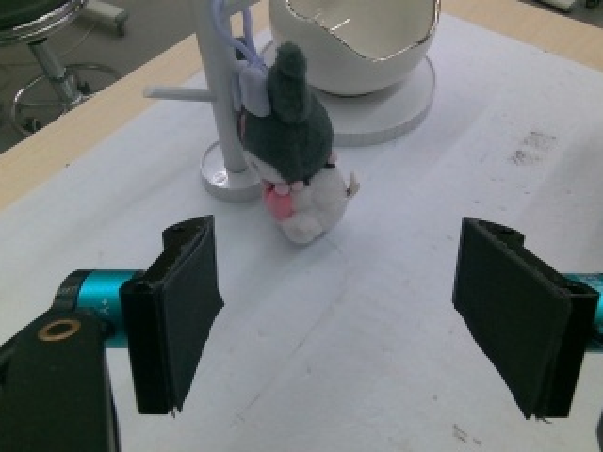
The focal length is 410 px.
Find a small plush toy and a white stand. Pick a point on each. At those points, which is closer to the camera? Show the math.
Small plush toy: at (285, 136), depth ≈ 22.6 cm
White stand: at (228, 179), depth ≈ 30.6 cm
Depths: 22.6 < 30.6
Closer: small plush toy
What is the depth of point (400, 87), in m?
0.366
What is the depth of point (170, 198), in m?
0.313
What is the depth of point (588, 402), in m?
0.233
